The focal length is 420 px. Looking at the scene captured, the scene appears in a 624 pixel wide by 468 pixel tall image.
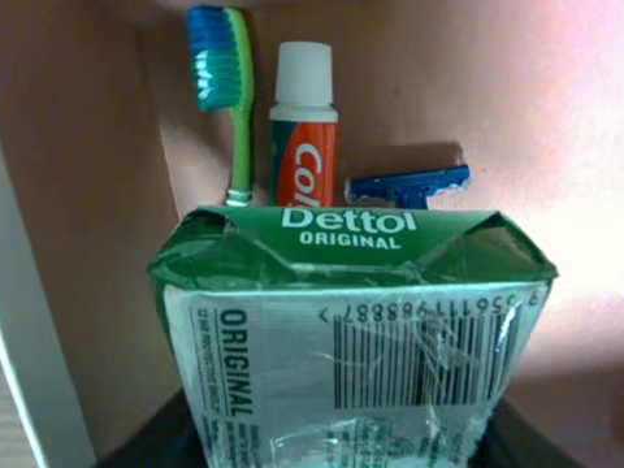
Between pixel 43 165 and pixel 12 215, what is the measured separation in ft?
0.048

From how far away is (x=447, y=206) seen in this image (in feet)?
0.506

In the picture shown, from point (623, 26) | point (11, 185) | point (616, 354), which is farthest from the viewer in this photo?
point (616, 354)

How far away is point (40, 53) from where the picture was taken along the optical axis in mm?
92

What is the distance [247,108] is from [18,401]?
0.099 meters

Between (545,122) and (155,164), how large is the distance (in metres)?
0.137

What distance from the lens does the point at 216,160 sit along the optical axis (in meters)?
0.150

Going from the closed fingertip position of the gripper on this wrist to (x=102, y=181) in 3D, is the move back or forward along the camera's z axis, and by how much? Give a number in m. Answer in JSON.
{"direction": "forward", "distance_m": 0.018}

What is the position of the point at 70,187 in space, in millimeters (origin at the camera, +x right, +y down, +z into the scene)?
(-56, -11, 99)

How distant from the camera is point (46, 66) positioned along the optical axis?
3.69 inches

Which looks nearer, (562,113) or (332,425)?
(332,425)

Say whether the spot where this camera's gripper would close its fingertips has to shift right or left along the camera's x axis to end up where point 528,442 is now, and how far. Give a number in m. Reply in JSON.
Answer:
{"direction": "right", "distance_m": 0.030}

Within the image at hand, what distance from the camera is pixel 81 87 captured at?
10.7cm

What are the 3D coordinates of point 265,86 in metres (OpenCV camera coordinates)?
(-0.015, -0.050, 0.143)

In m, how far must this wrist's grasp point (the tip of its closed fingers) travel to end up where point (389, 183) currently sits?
0.078

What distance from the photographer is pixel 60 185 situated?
0.313 feet

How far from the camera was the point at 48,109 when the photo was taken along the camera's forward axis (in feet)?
0.307

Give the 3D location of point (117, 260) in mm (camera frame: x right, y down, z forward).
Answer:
(-54, 7, 118)

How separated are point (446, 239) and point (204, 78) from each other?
0.096 meters

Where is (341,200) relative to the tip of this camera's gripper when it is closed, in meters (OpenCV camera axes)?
(0.009, -0.046, 0.058)

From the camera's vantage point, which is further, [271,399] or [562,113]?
[562,113]

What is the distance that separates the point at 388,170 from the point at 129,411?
0.364 feet

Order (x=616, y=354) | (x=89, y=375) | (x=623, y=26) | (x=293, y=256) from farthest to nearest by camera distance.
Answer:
(x=616, y=354), (x=623, y=26), (x=89, y=375), (x=293, y=256)

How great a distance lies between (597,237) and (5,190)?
18.5 centimetres

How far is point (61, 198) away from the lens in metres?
0.096

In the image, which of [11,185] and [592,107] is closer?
[11,185]

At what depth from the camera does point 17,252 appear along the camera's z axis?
81 millimetres
